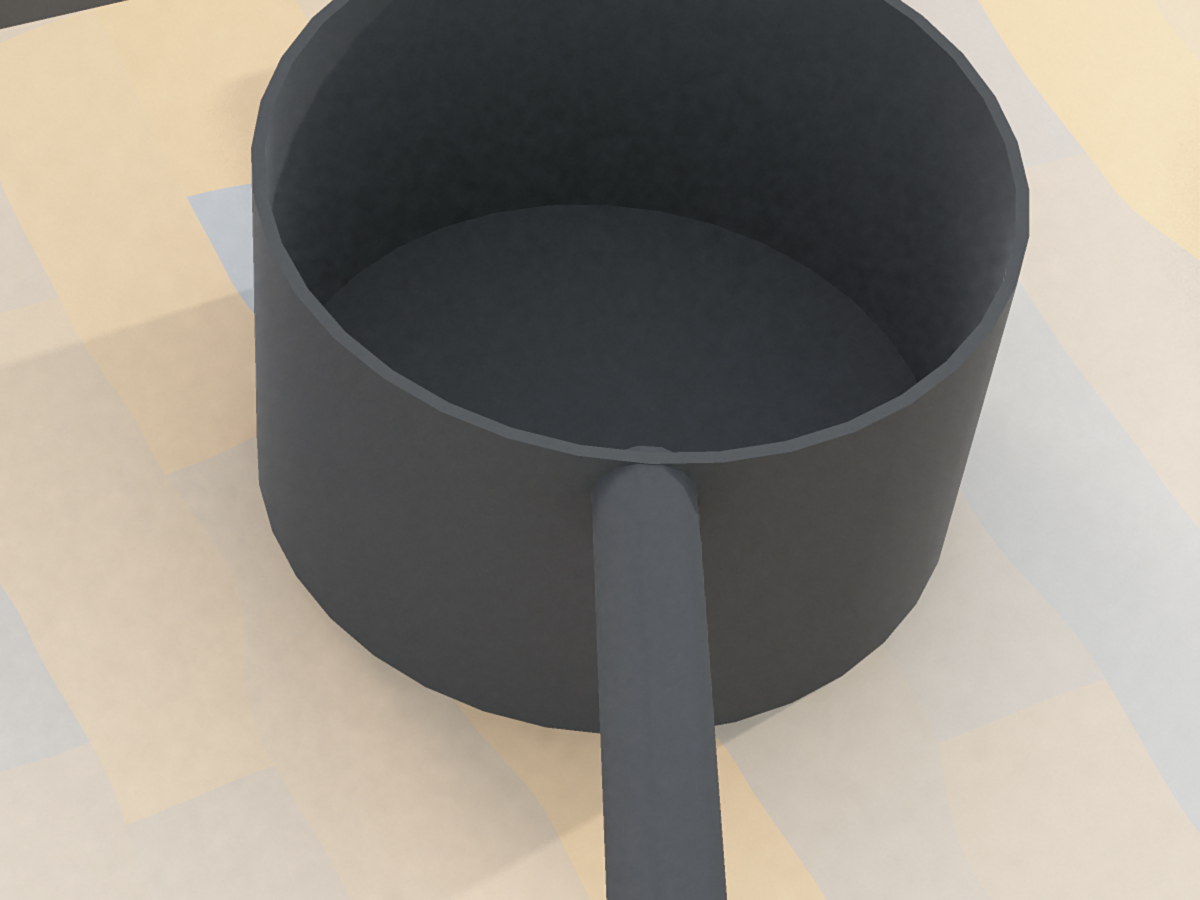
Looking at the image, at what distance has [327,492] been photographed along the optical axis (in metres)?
0.807

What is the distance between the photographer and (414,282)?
0.904 metres

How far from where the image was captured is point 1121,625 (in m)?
0.857

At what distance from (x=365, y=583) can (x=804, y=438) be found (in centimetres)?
11.4

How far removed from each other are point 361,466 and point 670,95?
0.158 meters

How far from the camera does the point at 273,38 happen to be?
963 mm

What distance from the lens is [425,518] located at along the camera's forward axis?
78.4cm

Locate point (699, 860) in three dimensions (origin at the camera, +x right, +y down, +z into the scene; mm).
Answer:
(18, 73, 664)

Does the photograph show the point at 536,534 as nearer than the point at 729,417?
Yes

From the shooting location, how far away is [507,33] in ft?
2.884

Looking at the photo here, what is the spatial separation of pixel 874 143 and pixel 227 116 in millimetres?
173

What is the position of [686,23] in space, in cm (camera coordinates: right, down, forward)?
(2.1, -10.1, 88.2)

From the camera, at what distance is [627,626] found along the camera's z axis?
2.342 feet

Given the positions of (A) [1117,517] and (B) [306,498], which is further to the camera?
(A) [1117,517]

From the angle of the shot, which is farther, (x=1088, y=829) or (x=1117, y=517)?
(x=1117, y=517)

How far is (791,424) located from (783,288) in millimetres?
45

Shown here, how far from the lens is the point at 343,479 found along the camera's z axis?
79.7cm
